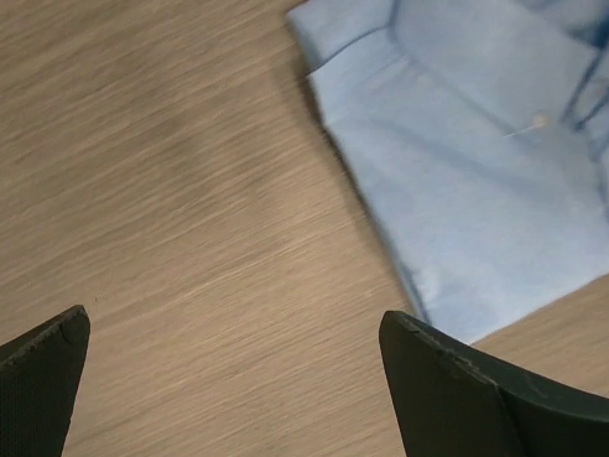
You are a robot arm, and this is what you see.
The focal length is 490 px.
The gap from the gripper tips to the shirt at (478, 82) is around 7.6 inches.
